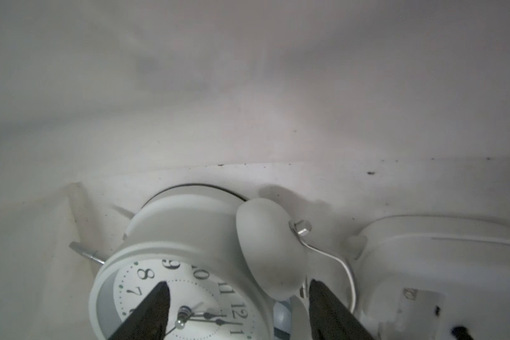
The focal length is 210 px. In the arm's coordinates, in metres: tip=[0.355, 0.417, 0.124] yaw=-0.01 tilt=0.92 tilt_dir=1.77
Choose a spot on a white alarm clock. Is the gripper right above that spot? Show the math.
White alarm clock: at (207, 287)
Spot straight below the gripper: (253, 288)
Error right in the image: about -0.027 m
Error up in the image: about 0.000 m
Image right, in the arm's axes = (cos(yaw), sin(yaw)) = (cos(-0.01), sin(-0.01)) = (1.000, -0.010)
Image up, in the arm's axes = (-sin(yaw), cos(yaw)) = (0.010, 1.000)
Move = error right * image right + error up * image up = -0.027 * (1.000, -0.010) + 0.000 * (0.010, 1.000) = (-0.027, 0.000) m
Target = tip + move = (0.355, 0.417) + (-0.027, 0.000) = (0.328, 0.417) m
Distance to move = sqrt((-0.027)^2 + 0.000^2) = 0.027 m
Lined up (within 0.02 m)? 0.027 >= 0.02, so no
